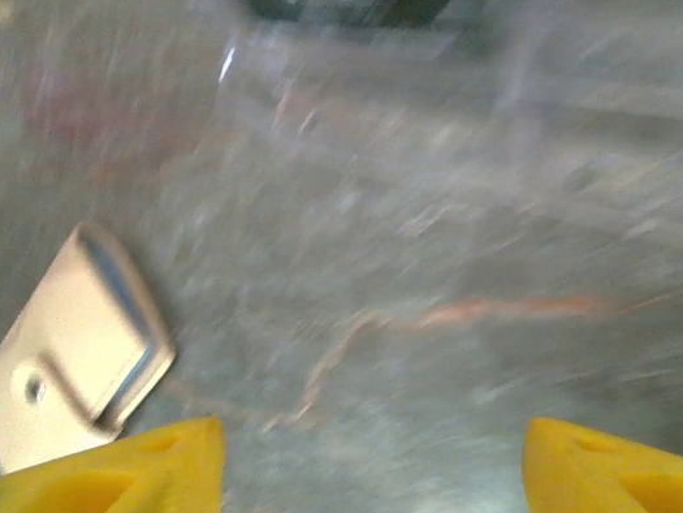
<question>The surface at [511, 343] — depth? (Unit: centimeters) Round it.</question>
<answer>14 centimeters</answer>
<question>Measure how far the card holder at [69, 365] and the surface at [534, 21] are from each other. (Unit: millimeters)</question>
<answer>217 millimeters</answer>
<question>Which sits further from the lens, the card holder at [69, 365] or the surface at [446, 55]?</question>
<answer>The card holder at [69, 365]</answer>
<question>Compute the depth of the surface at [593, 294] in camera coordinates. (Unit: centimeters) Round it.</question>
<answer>13 centimeters</answer>
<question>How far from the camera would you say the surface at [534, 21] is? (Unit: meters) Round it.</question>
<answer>0.15 meters</answer>
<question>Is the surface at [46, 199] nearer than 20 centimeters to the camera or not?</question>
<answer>No</answer>
